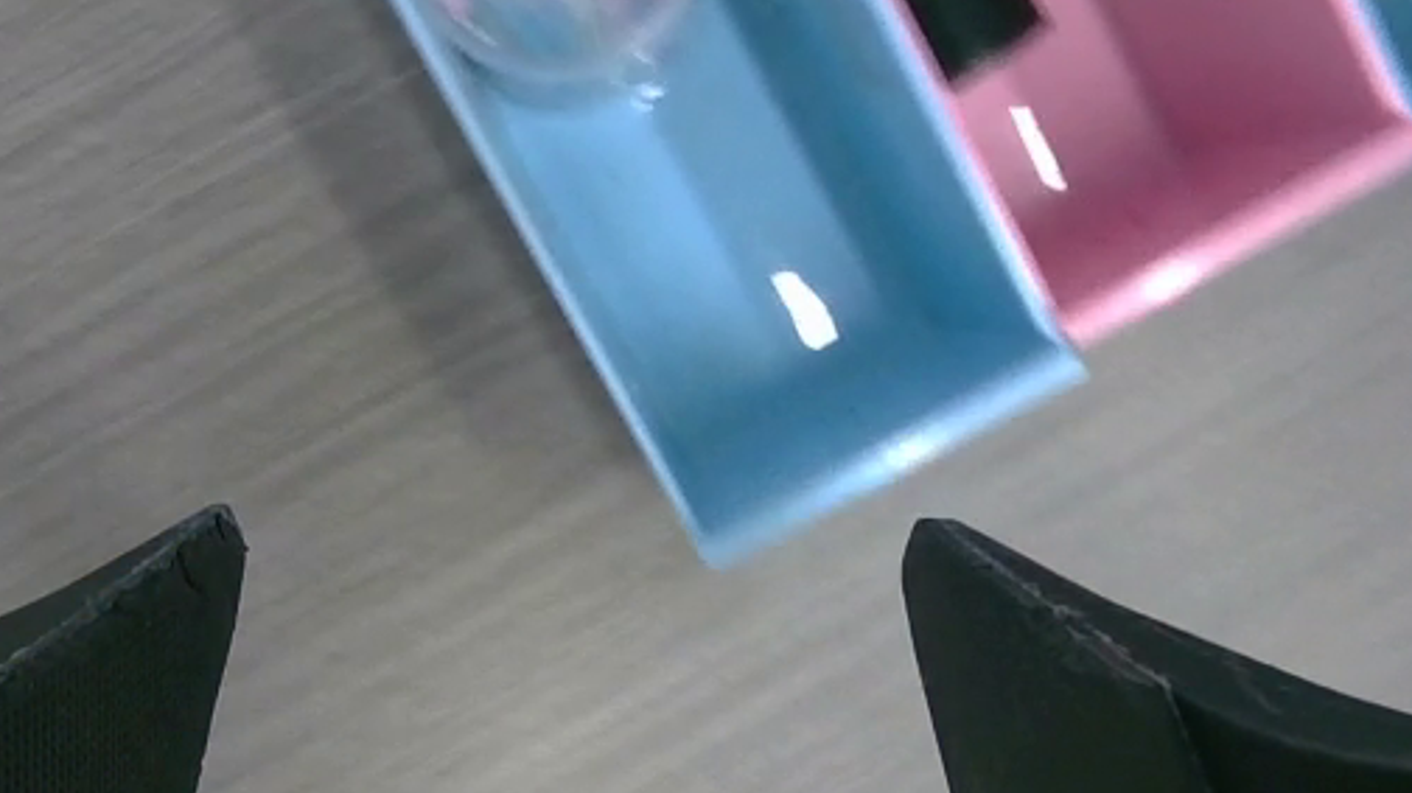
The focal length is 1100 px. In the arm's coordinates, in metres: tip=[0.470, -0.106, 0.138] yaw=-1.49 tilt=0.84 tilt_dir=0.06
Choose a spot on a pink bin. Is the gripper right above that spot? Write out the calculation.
Pink bin: pixel (1203, 102)
Where the gripper would land: (579, 458)
Offset right in the picture ≈ 0.137 m
Offset up in the picture ≈ 0.081 m
Picture right, in the arm's axes = (cos(yaw), sin(yaw)) = (cos(-1.49), sin(-1.49)) = (0.081, -0.997)
Picture up, in the arm's axes = (-sin(yaw), cos(yaw)) = (0.997, 0.081)
Move = offset right × picture right + offset up × picture up = 0.137 × (0.081, -0.997) + 0.081 × (0.997, 0.081) = (0.092, -0.130) m
Goal = tip + move = (0.470, -0.106) + (0.092, -0.130) = (0.562, -0.236) m
Distance to move = √(0.092² + (-0.130)²) = 0.159 m
Lined up (within 0.02 m)? 0.159 ≥ 0.02, so no
